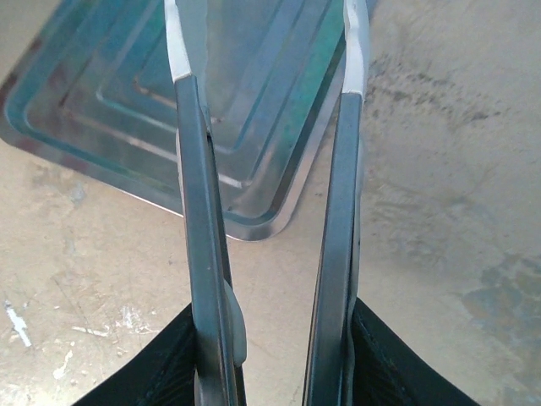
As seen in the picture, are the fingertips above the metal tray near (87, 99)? no
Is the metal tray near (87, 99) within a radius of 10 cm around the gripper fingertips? no
